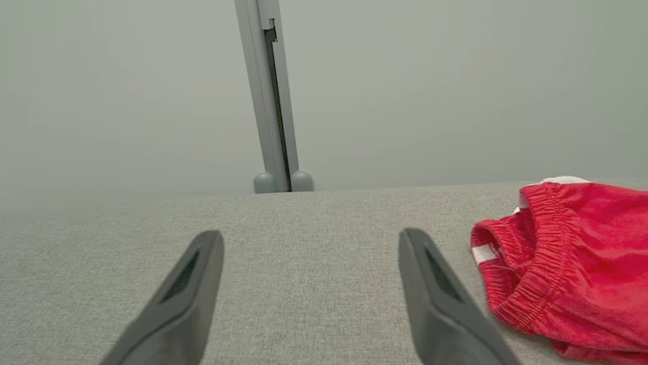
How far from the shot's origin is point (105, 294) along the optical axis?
0.31 metres

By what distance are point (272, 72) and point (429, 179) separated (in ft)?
1.10

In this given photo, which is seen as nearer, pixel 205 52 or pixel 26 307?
pixel 26 307

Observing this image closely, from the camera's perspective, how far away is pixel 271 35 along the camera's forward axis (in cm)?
71.1

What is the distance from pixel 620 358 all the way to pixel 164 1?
719 mm

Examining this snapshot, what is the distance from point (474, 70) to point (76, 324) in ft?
2.12

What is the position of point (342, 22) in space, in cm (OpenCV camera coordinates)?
(2.7, -24.5, 68.1)

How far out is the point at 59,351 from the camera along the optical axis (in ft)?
0.85

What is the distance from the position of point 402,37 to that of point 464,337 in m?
0.67

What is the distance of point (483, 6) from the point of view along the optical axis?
661 mm

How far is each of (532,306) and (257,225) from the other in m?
0.23

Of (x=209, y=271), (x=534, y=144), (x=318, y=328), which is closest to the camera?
(x=209, y=271)

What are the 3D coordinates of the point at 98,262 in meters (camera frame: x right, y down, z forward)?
(-0.188, 0.066, 0.348)

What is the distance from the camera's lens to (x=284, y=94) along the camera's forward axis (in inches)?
29.15

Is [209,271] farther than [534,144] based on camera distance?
No

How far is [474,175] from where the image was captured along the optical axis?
2.570 ft

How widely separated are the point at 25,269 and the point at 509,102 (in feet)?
2.29

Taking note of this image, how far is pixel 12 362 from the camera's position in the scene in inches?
9.94

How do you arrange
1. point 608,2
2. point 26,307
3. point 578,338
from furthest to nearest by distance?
1. point 608,2
2. point 26,307
3. point 578,338

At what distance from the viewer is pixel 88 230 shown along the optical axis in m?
0.41

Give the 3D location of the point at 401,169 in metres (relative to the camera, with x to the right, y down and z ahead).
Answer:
(0.137, -0.022, 0.790)

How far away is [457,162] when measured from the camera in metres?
0.78
